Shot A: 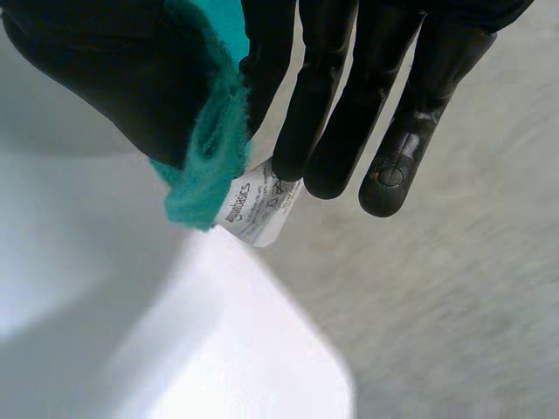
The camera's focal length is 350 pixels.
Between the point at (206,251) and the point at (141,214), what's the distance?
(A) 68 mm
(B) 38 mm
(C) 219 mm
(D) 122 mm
(D)
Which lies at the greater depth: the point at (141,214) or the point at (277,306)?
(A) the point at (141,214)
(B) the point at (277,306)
(B)
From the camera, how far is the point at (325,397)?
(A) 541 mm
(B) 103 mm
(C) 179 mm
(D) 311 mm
(A)
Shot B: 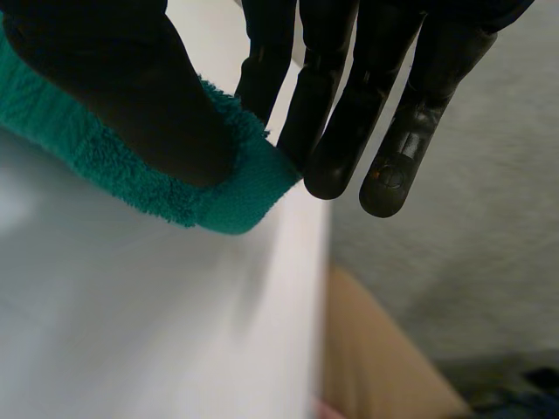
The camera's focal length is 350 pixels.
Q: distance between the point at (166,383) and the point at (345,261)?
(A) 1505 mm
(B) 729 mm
(B)
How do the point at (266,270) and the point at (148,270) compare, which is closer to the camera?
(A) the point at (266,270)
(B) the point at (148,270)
(B)
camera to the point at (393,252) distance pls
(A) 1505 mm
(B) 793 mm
(B)
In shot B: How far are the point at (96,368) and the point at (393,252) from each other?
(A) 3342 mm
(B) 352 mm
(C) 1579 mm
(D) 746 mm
(D)
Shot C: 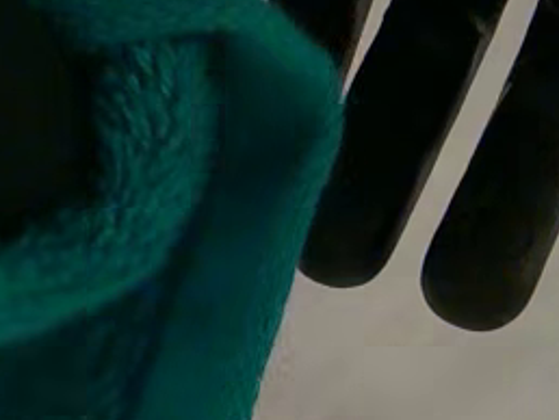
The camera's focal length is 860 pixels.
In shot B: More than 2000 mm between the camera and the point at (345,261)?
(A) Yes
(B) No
(B)
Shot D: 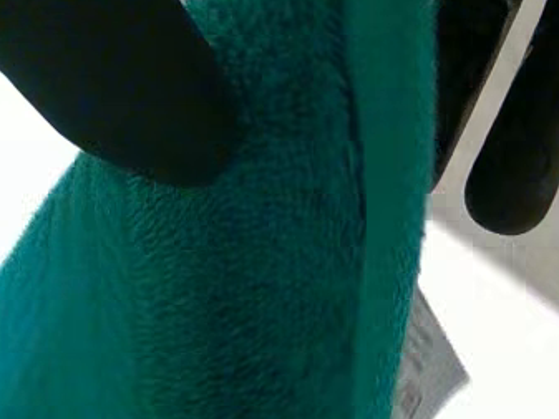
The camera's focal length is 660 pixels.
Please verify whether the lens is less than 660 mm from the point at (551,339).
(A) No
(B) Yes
(B)
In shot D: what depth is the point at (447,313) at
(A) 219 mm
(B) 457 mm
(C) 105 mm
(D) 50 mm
(B)
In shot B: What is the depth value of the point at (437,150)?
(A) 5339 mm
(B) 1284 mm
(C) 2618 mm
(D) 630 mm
(D)
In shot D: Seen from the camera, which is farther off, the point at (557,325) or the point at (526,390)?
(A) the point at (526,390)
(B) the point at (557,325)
(B)
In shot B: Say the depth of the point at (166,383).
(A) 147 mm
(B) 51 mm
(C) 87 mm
(A)
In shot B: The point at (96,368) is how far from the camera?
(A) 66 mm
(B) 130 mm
(B)
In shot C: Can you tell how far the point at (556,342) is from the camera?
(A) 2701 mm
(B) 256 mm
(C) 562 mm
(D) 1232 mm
(C)
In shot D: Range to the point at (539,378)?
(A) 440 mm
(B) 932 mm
(A)
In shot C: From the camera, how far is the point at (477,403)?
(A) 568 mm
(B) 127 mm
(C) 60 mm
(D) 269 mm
(A)
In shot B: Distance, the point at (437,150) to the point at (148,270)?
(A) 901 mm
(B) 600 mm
(B)
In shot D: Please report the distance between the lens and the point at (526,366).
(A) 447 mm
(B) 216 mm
(A)
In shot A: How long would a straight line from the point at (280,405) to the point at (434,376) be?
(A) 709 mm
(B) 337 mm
(B)
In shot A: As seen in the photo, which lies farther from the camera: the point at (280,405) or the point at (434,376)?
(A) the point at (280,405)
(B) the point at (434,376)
(B)
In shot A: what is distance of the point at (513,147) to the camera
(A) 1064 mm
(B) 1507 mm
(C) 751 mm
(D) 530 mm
(D)
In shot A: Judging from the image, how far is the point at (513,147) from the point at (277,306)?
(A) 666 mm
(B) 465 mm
(B)
